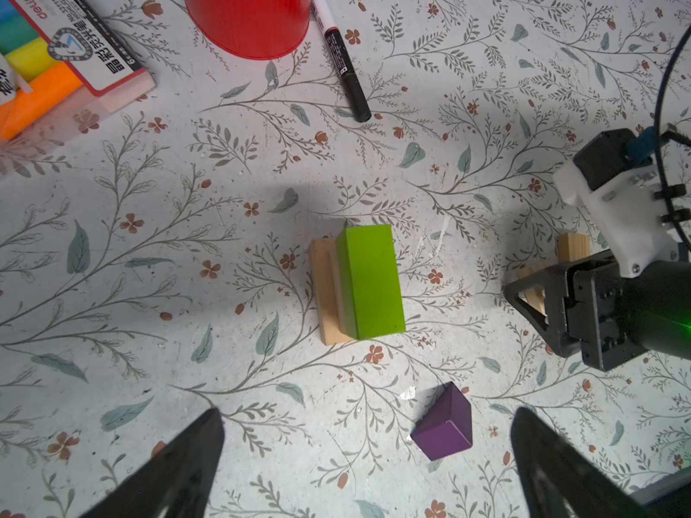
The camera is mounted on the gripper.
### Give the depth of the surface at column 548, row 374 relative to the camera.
28.2 centimeters

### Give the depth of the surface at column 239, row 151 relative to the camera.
25.2 centimeters

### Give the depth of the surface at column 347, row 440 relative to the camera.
23.5 centimeters

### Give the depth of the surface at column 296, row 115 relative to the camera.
26.8 centimeters

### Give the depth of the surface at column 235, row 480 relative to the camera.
21.6 centimeters

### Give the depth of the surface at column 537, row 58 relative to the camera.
34.4 centimeters

